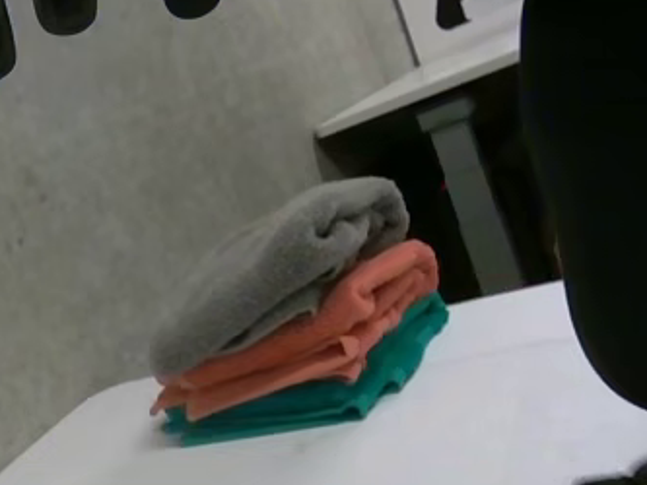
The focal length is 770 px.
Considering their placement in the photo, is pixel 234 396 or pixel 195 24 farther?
pixel 195 24

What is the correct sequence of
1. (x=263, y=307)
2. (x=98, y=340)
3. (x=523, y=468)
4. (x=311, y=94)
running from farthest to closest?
(x=311, y=94)
(x=98, y=340)
(x=263, y=307)
(x=523, y=468)

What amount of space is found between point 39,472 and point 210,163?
0.726 m

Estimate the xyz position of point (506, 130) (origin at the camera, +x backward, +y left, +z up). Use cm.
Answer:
(-183.3, -40.6, 24.9)

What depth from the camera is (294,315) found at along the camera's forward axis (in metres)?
0.553

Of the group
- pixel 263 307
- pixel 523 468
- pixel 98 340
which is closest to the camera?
pixel 523 468

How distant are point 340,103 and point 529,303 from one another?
4.526ft

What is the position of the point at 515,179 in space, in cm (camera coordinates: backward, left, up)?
(-183.2, -43.0, 14.0)

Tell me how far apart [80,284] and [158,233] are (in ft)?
0.682

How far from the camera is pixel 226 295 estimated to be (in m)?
0.558

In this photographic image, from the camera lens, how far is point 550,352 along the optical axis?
0.572 metres

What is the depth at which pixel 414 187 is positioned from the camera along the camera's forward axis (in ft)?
6.323

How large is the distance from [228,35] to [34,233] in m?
0.749

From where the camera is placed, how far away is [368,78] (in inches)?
88.13

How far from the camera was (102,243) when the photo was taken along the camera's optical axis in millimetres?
1014

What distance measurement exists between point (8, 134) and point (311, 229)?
54.8 cm

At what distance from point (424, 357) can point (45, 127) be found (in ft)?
1.999

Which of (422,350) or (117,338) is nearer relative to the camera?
(422,350)

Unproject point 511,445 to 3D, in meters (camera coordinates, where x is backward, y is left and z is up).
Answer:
(-0.468, -0.112, -0.123)

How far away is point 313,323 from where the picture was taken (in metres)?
0.556

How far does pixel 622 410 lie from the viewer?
467mm

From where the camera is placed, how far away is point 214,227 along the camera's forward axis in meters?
1.290

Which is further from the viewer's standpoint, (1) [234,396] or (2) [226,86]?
(2) [226,86]
